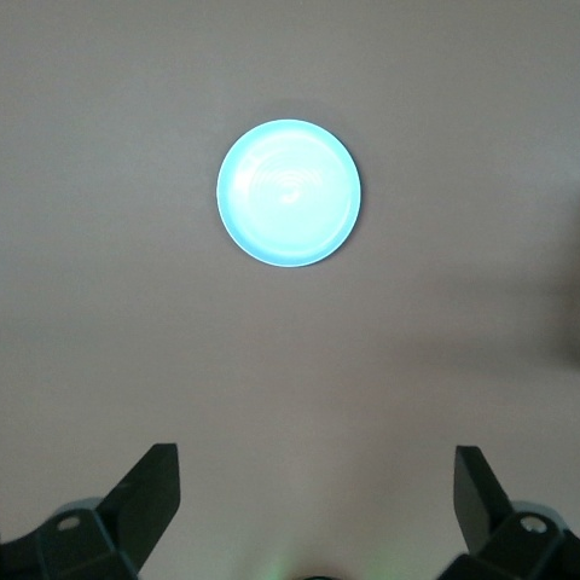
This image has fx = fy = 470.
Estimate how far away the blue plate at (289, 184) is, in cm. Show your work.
Physical size ≈ 18.4 cm
Edges: (289, 120), (289, 266)
Apparent size = 266 − 120 = 146 px
Depth = focal length × physical size / apparent size = 470 × 18.4 / 146 = 59.2 cm
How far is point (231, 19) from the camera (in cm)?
58.1
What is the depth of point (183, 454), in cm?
68.7
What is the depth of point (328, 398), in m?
0.660
